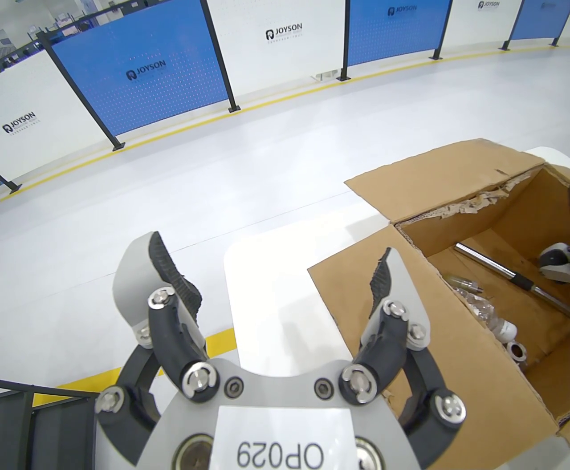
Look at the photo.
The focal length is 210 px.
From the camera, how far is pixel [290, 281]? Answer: I'd estimate 41.2 centimeters.
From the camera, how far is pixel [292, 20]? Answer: I'd estimate 202.2 centimeters.
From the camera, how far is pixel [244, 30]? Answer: I'd estimate 199.0 centimeters.
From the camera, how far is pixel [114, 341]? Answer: I'd estimate 103.9 centimeters.
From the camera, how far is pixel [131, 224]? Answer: I'd estimate 154.2 centimeters.
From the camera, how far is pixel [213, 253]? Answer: I'd estimate 128.3 centimeters.
